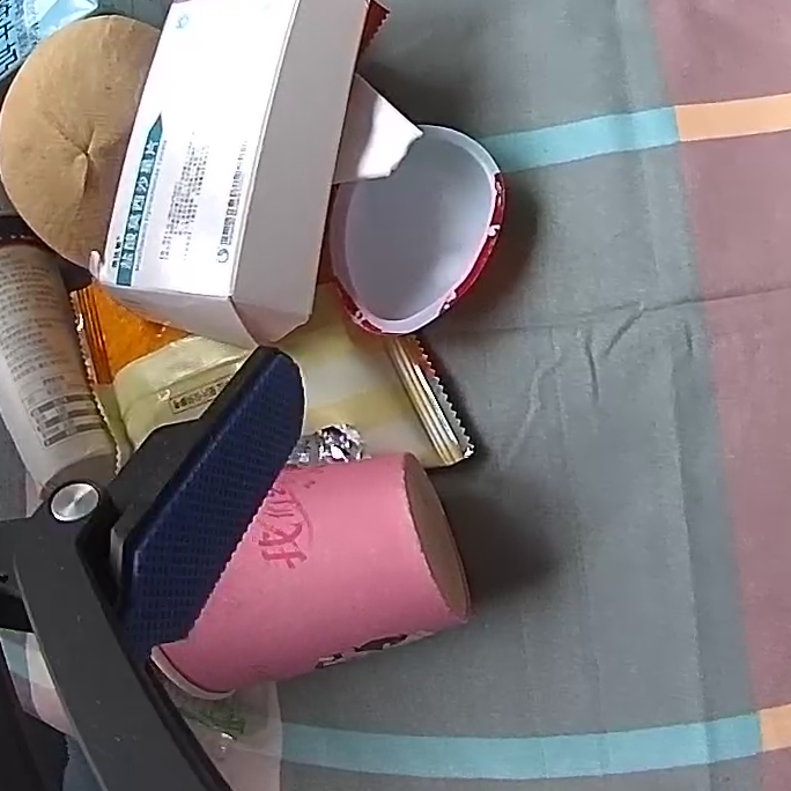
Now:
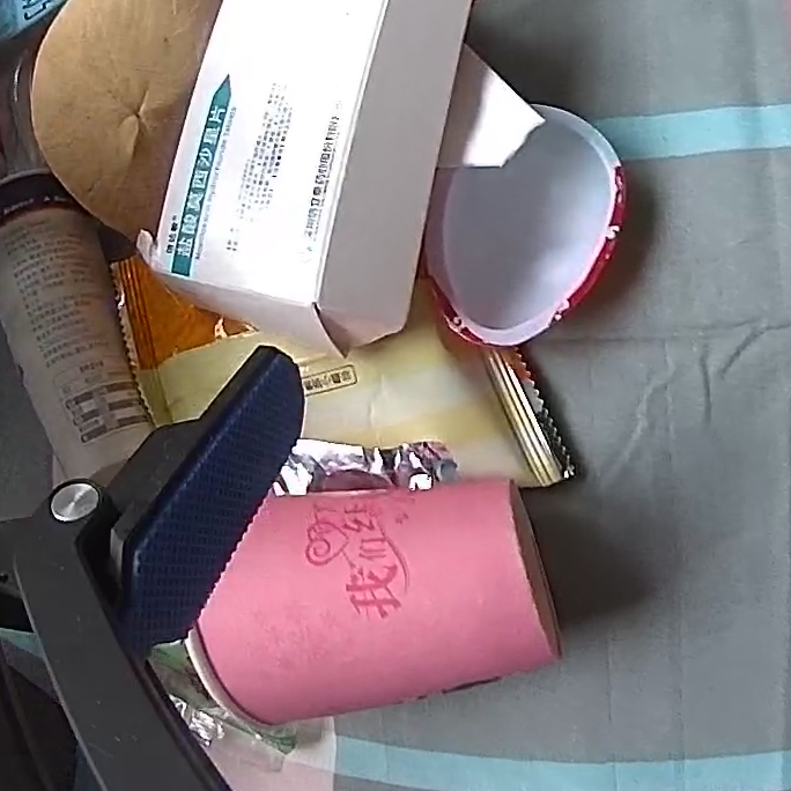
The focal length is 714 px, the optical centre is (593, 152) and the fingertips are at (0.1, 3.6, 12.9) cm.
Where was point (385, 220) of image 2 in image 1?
[288, 226]
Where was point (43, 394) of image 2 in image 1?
[10, 406]
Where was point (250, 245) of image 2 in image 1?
[177, 254]
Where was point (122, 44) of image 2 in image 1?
[70, 93]
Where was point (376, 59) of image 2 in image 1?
[277, 92]
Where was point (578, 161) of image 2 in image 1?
[465, 173]
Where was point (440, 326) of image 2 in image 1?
[345, 322]
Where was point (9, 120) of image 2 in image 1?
out of view
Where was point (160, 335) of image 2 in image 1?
[114, 353]
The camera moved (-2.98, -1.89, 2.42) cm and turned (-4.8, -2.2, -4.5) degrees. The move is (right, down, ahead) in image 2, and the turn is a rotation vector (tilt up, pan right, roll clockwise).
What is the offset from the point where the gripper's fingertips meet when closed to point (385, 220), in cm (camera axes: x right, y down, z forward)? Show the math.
Match in image 1: (288, 226)
Lens distortion: large, but it has little effect on this depth
Corrected for the turn = (288, 226) rotated by (4.8, 2.2, 4.5) degrees = (319, 143)
Parallax in y = 143 - 220 = -77 px
Pixels from centre = 143 - 152 = -9 px
Depth = (focal length * move down - pixels from centre * move ahead) / parallax = (714 * (-1.89) - (-9) * 2.42) / (-77) = (-1349.46 - (-21.78)) / (-77) = -1327.68 / (-77) = 17.2 cm
Right of the camera: about -5.2 cm
Down from the camera: about 1.7 cm
Offset = (right, down, depth) - fingertips = (-5.2, 1.7, 17.2) - (0.1, 3.6, 12.9) = (-5.3, -1.9, 4.3) cm
Is that point where the fingertips would close? no
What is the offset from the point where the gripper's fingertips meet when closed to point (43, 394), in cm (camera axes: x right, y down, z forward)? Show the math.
Match in image 1: (10, 406)
Lens distortion: large, but it has little effect on this depth
Corrected for the turn = (10, 406) rotated by (4.8, 2.2, 4.5) degrees = (52, 292)
Parallax in y = 292 - 394 = -102 px
Pixels from centre = 292 - 152 = 140 px
Depth = (focal length * move down - pixels from centre * move ahead) / parallax = (714 * (-1.89) - 140 * 2.42) / (-102) = (-1349.46 - 338.8) / (-102) = -1688.26 / (-102) = 16.6 cm
Right of the camera: about -17.5 cm
Down from the camera: about 7.7 cm
Offset = (right, down, depth) - fingertips = (-17.5, 7.7, 16.6) - (0.1, 3.6, 12.9) = (-17.6, 4.1, 3.7) cm
Is that point where the fingertips would close? no
